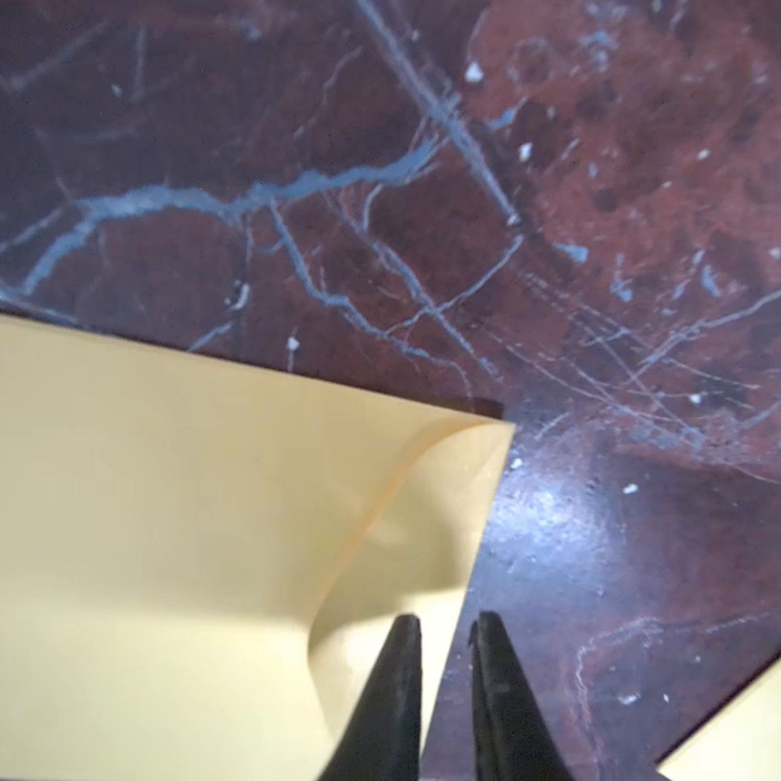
Along the line the hand is pointing, how far ahead of the fingertips does the yellow envelope at 204,519 lie?
0.011 meters
Where do I need to move, side to side and up and down, to be pointing at the yellow envelope at 204,519?
[1] left by 0.053 meters, up by 0.021 meters
[2] left by 0.053 meters, down by 0.021 meters
[3] right by 0.053 meters, up by 0.021 meters
[4] right by 0.053 meters, down by 0.021 meters
[1]
